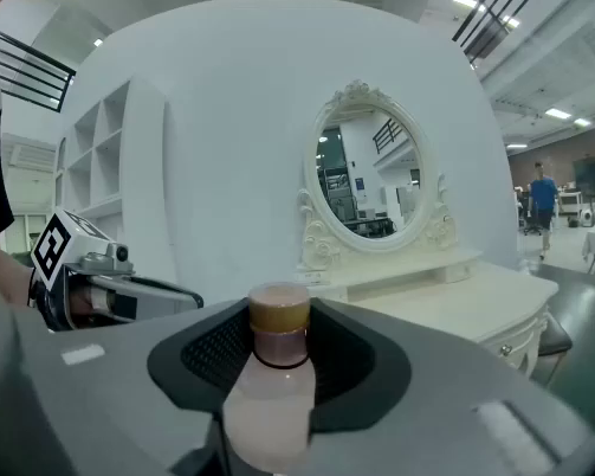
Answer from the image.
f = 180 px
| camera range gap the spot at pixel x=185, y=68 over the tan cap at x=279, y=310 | 55.9 centimetres |
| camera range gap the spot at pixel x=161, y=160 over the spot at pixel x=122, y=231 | 18.3 centimetres |
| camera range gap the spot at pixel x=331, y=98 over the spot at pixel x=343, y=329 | 52.5 centimetres |
